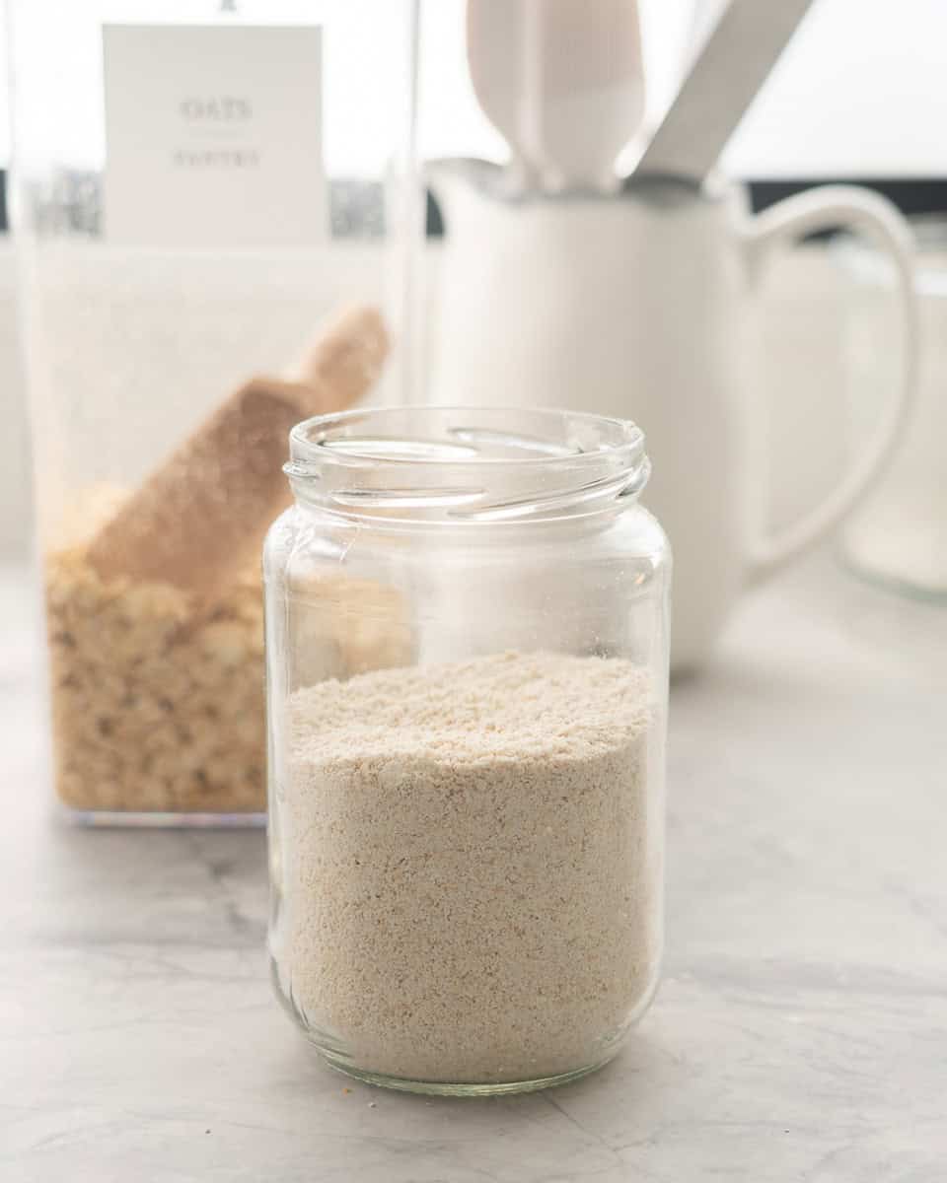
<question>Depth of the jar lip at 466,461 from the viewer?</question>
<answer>515mm</answer>
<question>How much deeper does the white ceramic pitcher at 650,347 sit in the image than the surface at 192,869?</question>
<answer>98mm</answer>
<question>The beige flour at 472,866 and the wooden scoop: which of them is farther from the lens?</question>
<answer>the wooden scoop</answer>
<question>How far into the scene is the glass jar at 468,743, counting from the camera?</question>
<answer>511mm</answer>
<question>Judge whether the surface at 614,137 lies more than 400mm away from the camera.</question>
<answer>yes</answer>
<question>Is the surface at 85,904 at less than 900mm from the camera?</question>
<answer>yes</answer>
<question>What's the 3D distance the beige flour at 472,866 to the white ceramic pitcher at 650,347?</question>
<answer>271mm</answer>
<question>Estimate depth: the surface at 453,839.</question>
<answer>505mm</answer>
